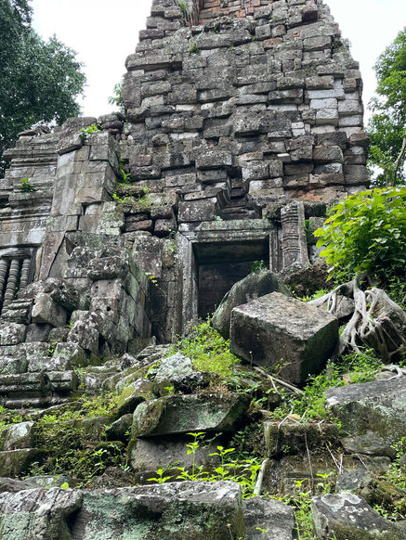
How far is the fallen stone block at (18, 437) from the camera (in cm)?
443.8
